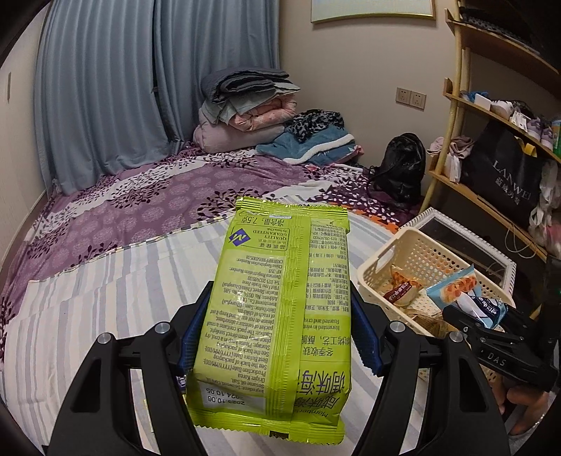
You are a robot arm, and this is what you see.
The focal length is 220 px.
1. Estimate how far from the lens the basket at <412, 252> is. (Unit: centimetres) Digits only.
36.0
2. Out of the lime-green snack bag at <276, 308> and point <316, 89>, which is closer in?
lime-green snack bag at <276, 308>
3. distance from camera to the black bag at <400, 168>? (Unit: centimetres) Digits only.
79.9
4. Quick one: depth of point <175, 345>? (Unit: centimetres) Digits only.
6.8
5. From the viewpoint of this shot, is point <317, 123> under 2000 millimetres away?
Yes.
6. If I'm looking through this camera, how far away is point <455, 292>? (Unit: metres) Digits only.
0.176
